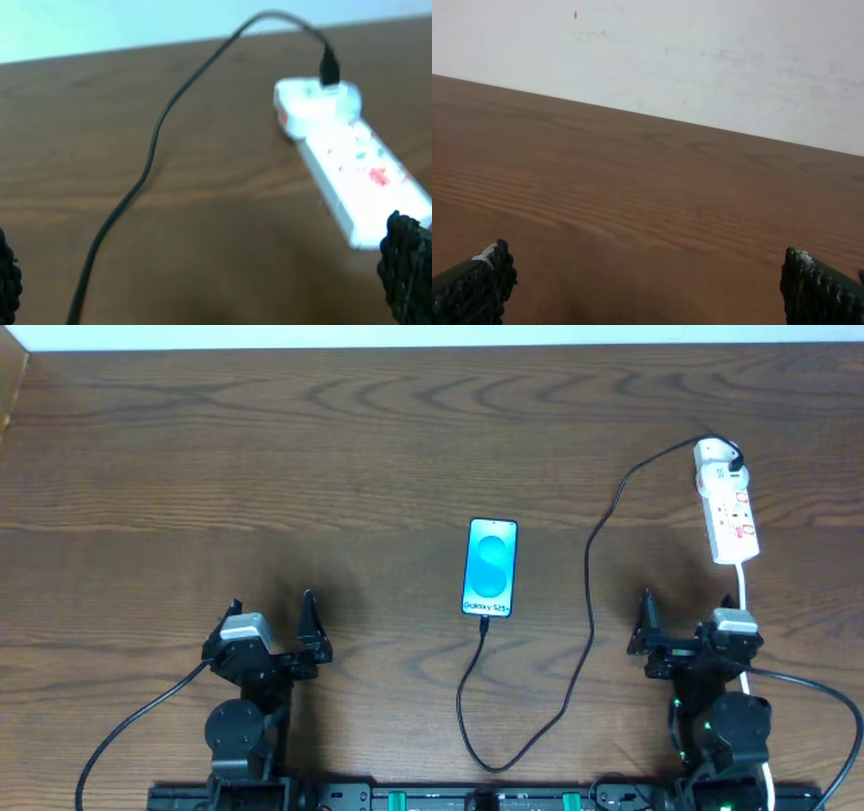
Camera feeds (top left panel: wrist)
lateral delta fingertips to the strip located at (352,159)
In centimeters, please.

Should be 13.2 centimeters to the right.

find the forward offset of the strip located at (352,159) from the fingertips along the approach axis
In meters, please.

Roughly 0.193 meters.

